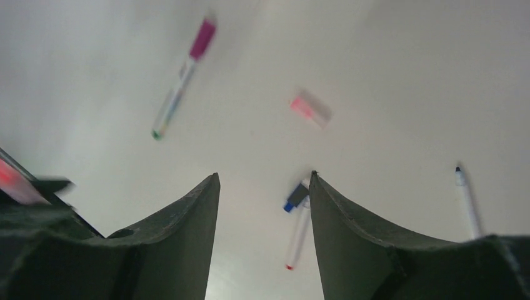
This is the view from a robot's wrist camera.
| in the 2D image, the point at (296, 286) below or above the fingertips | below |
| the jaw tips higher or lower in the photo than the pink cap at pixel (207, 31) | lower |
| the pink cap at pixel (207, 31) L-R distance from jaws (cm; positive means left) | 6.0 |
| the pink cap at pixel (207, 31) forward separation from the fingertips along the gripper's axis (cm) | 18.8 |
